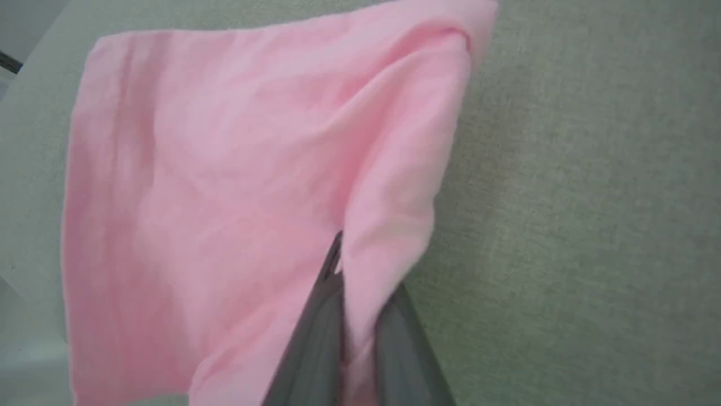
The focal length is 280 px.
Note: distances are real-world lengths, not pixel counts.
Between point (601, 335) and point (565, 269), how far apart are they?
26 millimetres

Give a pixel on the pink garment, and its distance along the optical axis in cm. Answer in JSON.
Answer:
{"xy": [225, 186], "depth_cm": 12.1}

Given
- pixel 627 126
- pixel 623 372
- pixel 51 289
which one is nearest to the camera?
pixel 623 372

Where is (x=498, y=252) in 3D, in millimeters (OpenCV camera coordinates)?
(59, 22, 116)

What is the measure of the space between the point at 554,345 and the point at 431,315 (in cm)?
4.7

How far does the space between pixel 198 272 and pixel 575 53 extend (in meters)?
0.211

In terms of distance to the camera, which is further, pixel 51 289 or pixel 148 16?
pixel 148 16

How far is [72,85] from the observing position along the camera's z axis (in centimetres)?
23.6

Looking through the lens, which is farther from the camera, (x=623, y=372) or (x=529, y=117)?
(x=529, y=117)

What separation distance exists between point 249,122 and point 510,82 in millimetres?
126

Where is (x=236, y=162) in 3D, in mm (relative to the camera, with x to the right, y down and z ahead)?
(-51, -16, 116)

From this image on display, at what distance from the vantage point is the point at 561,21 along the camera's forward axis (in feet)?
0.471

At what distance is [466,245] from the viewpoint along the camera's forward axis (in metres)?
0.120

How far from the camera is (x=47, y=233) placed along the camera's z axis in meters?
0.202

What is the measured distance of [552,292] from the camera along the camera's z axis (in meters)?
0.108

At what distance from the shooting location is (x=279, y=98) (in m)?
0.115

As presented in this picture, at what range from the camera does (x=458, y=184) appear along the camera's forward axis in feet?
0.416

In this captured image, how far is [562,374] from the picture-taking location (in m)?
0.101
